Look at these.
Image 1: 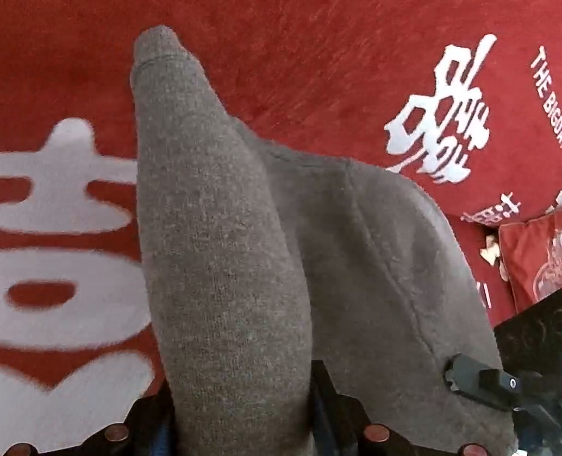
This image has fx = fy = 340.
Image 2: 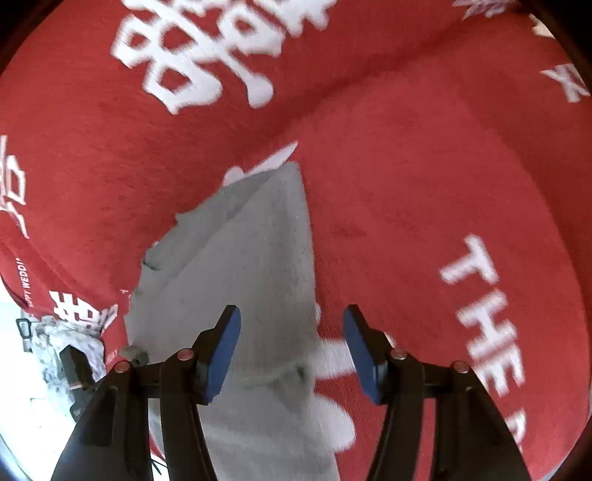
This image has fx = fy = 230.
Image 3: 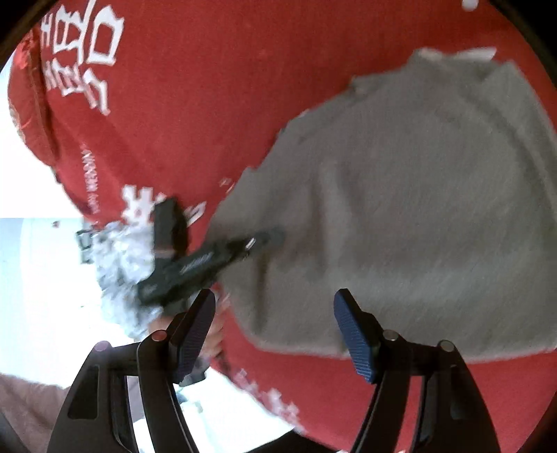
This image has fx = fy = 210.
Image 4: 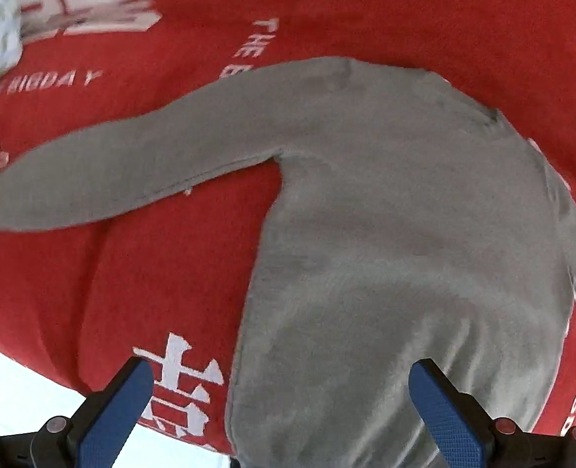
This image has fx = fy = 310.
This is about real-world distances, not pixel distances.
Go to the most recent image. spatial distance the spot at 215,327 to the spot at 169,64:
26.8 centimetres
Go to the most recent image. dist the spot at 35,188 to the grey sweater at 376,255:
29.2 centimetres
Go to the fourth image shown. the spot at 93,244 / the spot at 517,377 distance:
37.9 centimetres
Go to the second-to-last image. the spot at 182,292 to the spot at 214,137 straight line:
24.0 centimetres
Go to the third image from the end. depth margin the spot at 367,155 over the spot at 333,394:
3.1 centimetres
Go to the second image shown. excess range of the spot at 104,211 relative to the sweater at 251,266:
5.1 centimetres
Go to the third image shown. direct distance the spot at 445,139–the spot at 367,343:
16.7 centimetres
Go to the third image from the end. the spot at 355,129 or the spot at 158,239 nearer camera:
the spot at 355,129
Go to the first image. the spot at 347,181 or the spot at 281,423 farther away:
the spot at 347,181
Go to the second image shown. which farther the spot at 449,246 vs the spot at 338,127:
the spot at 338,127
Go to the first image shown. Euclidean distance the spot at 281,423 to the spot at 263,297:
4.0 centimetres
